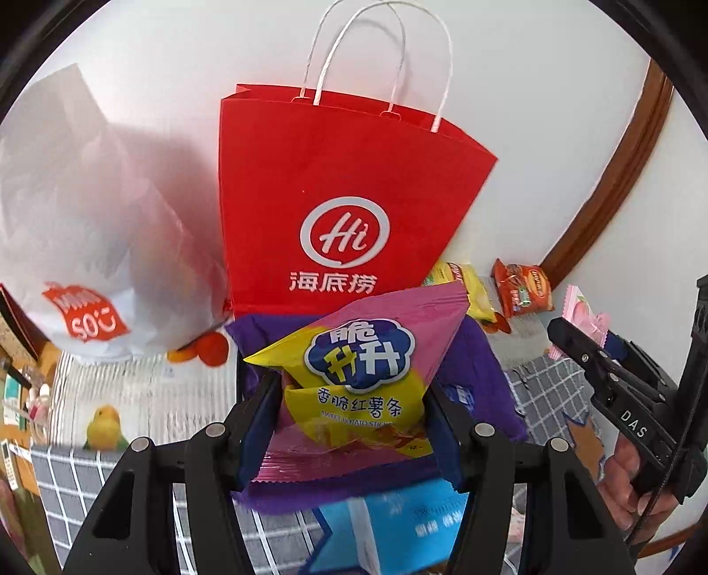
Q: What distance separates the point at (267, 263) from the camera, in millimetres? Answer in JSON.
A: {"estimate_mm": 255}
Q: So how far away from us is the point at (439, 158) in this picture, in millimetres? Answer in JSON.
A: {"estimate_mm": 190}
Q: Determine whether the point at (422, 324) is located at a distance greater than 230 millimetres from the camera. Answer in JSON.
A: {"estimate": false}
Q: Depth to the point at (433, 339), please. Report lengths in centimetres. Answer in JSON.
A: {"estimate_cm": 10.1}
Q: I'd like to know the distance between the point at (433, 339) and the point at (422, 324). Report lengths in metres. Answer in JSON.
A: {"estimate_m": 0.007}
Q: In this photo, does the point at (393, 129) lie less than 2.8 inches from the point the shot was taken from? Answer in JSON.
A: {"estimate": false}
